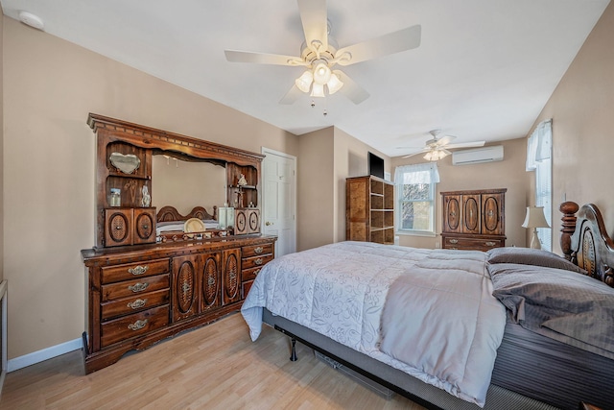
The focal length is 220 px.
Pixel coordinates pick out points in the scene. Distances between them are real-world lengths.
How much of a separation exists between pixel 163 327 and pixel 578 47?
4.41 meters

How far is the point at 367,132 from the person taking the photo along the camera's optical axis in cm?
416

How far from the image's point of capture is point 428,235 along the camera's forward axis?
17.6 feet

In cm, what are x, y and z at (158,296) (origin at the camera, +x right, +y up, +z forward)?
(-137, -84, 206)

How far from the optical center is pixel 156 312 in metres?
2.05

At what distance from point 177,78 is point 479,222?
5.14 metres

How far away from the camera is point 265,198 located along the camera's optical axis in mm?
3711

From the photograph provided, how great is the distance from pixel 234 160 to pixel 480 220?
4.34 metres

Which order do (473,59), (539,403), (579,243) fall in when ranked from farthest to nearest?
1. (473,59)
2. (579,243)
3. (539,403)

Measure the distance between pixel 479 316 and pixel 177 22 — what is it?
276 cm

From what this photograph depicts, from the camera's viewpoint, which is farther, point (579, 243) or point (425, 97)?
point (425, 97)

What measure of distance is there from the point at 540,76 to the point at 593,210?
1.66m

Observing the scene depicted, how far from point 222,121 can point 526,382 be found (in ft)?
11.9

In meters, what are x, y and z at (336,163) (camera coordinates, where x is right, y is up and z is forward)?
(0.51, 0.72, 3.91)

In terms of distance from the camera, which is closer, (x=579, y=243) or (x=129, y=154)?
(x=579, y=243)

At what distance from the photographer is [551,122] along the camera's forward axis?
2645 mm

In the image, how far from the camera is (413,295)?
1.32 m

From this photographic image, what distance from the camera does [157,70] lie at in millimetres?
2365

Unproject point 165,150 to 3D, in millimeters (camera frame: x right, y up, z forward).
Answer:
(-1548, 598, 2445)

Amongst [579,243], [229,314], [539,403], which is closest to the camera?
[539,403]

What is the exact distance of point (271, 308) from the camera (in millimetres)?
1915

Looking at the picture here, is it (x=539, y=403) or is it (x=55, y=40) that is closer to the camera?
(x=539, y=403)

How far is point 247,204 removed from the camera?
341 centimetres
